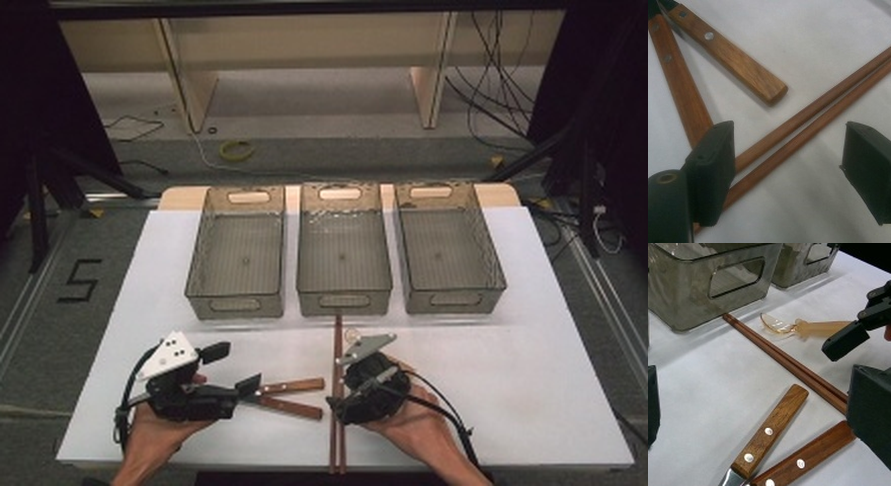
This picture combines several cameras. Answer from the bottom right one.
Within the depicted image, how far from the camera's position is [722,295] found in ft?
0.87

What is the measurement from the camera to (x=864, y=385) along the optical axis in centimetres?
8.8

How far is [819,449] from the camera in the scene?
188 millimetres

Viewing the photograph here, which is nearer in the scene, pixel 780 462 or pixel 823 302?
pixel 780 462

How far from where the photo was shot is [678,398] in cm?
19.5

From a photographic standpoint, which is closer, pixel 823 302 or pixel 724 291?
pixel 724 291

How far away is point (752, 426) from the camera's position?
0.20 m

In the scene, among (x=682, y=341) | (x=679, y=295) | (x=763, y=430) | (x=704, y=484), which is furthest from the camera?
(x=682, y=341)

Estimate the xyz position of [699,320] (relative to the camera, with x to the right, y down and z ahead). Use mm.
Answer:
(-72, -45, 258)

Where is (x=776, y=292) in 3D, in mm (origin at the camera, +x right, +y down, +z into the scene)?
(9, -102, 365)

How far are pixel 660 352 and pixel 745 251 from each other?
0.13 m

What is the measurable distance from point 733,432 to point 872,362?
188mm

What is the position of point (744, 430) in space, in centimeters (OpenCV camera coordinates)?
(-1.9, 5.0, 19.3)

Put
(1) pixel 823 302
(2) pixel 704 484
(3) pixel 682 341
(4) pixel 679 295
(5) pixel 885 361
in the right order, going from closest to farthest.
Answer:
1. (2) pixel 704 484
2. (4) pixel 679 295
3. (3) pixel 682 341
4. (5) pixel 885 361
5. (1) pixel 823 302

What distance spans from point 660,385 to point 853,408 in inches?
6.19

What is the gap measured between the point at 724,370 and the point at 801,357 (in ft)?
0.28

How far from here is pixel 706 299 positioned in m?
0.25

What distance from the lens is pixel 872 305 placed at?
0.812 ft

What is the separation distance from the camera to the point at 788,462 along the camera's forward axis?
17.3 cm

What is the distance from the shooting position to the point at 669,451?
0.16 metres

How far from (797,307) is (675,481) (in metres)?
0.26

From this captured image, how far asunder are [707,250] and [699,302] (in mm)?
179

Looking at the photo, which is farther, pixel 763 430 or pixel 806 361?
pixel 806 361
